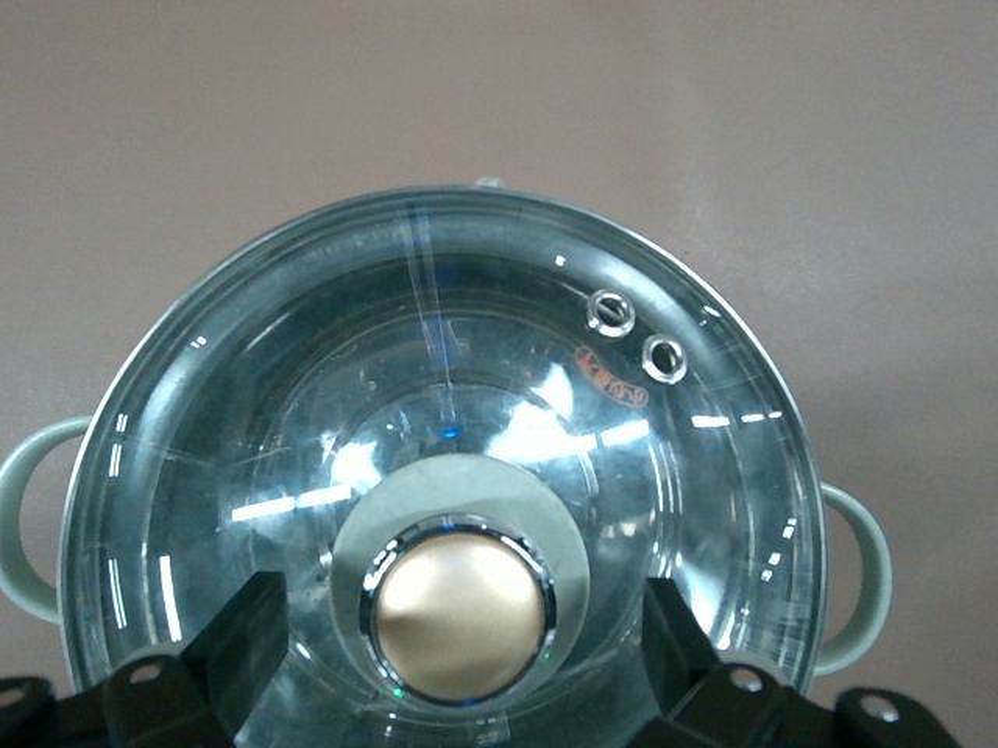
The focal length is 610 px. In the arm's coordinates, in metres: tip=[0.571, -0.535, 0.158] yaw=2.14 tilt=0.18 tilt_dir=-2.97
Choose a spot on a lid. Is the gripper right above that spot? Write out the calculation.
Lid: at (462, 409)
Spot straight below the gripper: (465, 609)
Error right in the image ≈ 0.000 m
Error up in the image ≈ 0.056 m
Image right, in the arm's axes = (cos(yaw), sin(yaw)) = (cos(2.14), sin(2.14)) = (-0.539, 0.842)
Image up, in the arm's axes = (-sin(yaw), cos(yaw)) = (-0.842, -0.539)
Move = error right × image right + error up × image up = 0.000 × (-0.539, 0.842) + 0.056 × (-0.842, -0.539) = (-0.047, -0.030) m
New position = tip + move = (0.571, -0.535) + (-0.047, -0.030) = (0.524, -0.565) m
Distance to move = √((-0.047)² + (-0.030)²) = 0.056 m
Lined up (within 0.02 m)? 0.056 ≥ 0.02, so no
